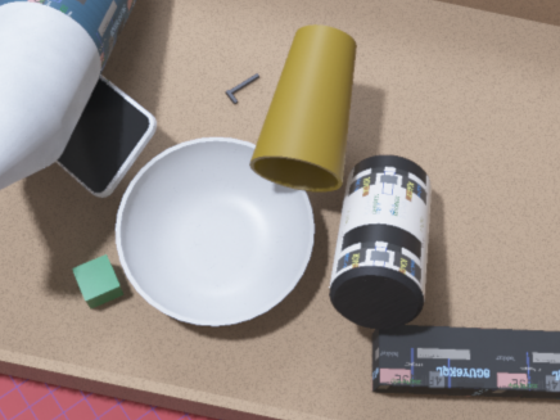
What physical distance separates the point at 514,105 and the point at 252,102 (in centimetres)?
22.5

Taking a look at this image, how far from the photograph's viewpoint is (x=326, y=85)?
2.151ft

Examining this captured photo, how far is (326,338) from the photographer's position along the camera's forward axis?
0.70 m

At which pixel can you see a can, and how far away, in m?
(382,243), 0.626 m

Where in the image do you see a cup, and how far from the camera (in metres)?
[308, 113], 0.645 metres

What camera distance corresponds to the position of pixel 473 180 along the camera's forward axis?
2.463 ft

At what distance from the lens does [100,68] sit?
2.177 ft

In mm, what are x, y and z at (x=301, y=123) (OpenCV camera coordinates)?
(15, -61, 642)

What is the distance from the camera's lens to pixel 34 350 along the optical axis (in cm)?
69.0

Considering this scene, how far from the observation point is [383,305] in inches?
24.87

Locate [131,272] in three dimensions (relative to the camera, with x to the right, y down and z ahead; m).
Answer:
(-0.108, 0.046, 0.674)

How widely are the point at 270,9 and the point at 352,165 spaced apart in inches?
6.36

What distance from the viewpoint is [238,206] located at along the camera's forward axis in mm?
729

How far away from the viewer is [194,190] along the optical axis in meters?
0.73
